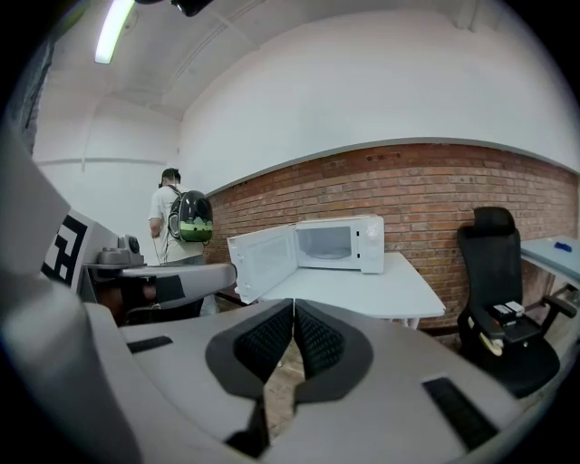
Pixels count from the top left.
In the comparison between the microwave at pixel (341, 242) and the spot at (240, 271), the closer to the camera is the spot at (240, 271).
Comparing the spot at (396, 135) and the spot at (284, 208), the smaller distance from the camera belongs to the spot at (396, 135).
The spot at (224, 181) sits 127.6 cm from the camera.
distance from the spot at (396, 135) to the microwave at pixel (341, 242) is roughly 74.4 cm
The straight-line distance between the spot at (224, 181) and the spot at (284, 208) is 70.9 cm.
Measured from the camera, the spot at (388, 250) is 80.9 cm away.
The spot at (372, 161) sits 77.6 cm from the camera.
The spot at (372, 161) lies at a distance from the spot at (324, 145) of about 33.7 cm.
